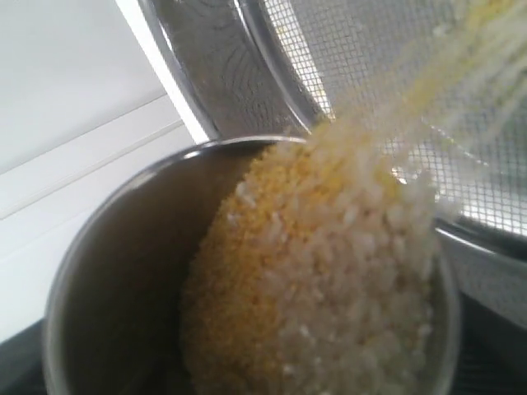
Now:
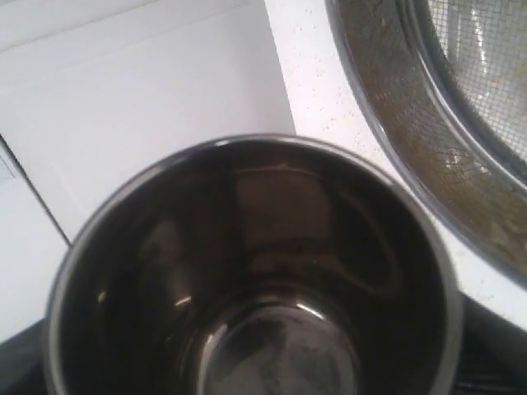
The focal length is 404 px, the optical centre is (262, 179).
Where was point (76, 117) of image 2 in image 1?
[45, 295]
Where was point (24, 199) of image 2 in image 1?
out of view
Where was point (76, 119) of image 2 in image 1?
[45, 298]
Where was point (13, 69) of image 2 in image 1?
out of view
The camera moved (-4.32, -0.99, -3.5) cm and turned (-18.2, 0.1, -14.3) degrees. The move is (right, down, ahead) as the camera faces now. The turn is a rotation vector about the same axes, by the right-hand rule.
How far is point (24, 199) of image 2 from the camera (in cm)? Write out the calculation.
Match in image 1: out of view, so can't triangulate
Depth by eye ≈ 77.4 cm
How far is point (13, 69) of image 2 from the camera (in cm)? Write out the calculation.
Match in image 1: out of view, so can't triangulate
Depth by eye ≈ 69.1 cm
